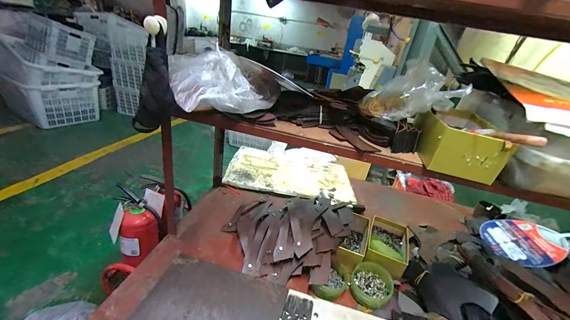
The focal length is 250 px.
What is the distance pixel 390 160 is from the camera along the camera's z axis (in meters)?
0.490

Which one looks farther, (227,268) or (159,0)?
(227,268)

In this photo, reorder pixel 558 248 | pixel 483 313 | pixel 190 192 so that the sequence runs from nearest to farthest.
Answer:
pixel 483 313 → pixel 558 248 → pixel 190 192

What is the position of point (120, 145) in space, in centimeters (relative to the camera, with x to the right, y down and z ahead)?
(-130.2, -11.5, 193.9)

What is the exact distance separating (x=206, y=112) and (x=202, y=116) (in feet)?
0.039

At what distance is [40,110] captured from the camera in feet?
5.949

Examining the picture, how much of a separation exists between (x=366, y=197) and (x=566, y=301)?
0.599m

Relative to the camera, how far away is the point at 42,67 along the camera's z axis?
1775 millimetres

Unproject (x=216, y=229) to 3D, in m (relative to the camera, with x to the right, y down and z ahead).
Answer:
(-0.214, 0.219, 0.767)

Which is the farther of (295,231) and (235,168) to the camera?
(235,168)

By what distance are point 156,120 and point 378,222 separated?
0.743 metres

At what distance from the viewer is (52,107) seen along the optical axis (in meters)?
1.884

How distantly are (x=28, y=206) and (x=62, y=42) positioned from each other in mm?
1370

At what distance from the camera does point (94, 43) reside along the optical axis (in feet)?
7.130

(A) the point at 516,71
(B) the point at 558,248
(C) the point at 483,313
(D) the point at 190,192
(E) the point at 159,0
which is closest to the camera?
(E) the point at 159,0

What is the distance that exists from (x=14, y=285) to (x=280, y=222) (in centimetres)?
108.3

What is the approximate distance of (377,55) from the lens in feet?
8.375

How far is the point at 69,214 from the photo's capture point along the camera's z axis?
1.247 m

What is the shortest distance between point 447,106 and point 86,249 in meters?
1.436

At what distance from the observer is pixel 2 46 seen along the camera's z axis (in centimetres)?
150.7

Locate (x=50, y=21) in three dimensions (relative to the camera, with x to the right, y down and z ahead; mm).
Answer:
(-1745, -1032, 1825)

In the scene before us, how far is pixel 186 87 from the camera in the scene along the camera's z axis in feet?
1.506

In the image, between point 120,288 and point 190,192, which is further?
point 190,192
